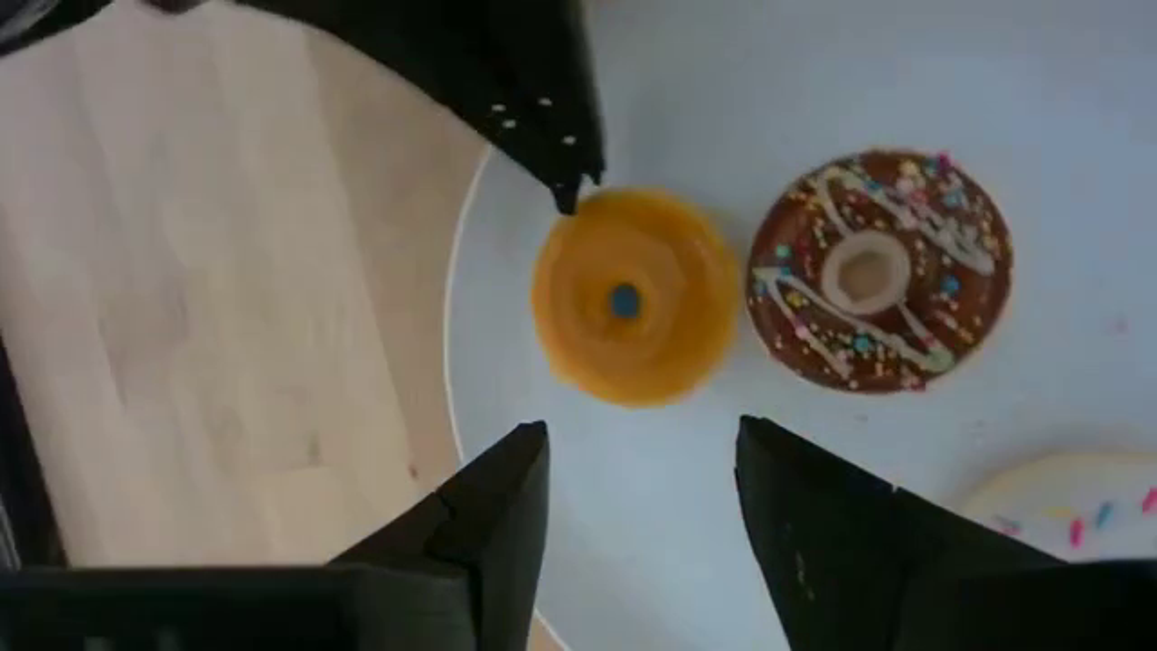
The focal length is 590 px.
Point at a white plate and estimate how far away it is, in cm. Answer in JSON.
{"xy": [752, 87], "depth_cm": 12.8}
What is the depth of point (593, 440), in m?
0.160
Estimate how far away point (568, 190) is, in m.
0.122
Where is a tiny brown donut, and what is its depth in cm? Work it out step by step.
Position in the image: (881, 250)
Edge pixels: (872, 391), (887, 151)
Size in the image = sqrt((887 - 872)^2 + (391 - 151)^2) = 240 px
Actual size: about 4.4 cm
Depth = focal length * actual size / size in the image = 590 * 4.4 / 240 = 10.8 cm
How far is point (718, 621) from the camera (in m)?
0.151
